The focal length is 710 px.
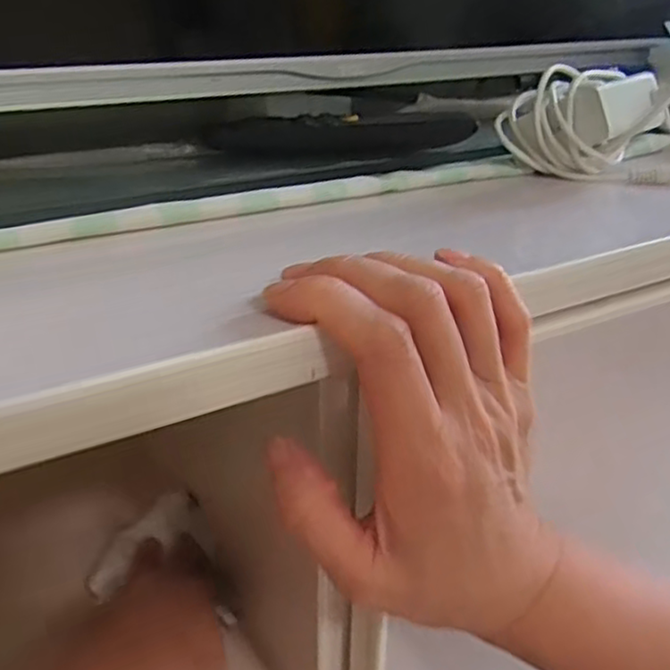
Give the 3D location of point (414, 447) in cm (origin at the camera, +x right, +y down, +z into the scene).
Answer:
(2.4, 3.3, 21.2)

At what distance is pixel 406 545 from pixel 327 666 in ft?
0.46

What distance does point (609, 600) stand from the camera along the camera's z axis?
242 millimetres

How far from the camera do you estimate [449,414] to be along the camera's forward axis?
21.9 centimetres

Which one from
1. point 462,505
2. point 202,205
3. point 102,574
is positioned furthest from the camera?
point 102,574

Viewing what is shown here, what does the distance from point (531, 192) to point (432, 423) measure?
23.3 centimetres

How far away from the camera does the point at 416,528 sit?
21.8cm

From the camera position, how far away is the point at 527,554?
0.25 metres

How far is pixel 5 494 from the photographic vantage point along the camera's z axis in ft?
1.54

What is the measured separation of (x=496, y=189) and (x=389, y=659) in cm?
24.9

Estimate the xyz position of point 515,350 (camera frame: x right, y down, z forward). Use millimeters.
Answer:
(61, 5, 241)

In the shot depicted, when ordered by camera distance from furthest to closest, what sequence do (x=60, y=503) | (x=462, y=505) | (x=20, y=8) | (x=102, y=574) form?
(x=20, y=8) → (x=60, y=503) → (x=102, y=574) → (x=462, y=505)

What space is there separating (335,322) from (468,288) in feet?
0.15

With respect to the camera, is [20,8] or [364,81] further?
[20,8]

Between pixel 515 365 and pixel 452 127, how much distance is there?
183 millimetres

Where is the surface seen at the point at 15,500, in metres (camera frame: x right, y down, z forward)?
(-0.210, 0.109, 0.467)

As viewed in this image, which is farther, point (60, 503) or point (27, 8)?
point (27, 8)

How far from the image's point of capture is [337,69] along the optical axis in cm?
40.2

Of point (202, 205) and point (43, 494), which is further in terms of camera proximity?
point (43, 494)

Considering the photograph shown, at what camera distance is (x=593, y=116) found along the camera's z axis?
1.167 ft

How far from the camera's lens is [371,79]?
0.41 meters

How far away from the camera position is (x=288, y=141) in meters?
0.37
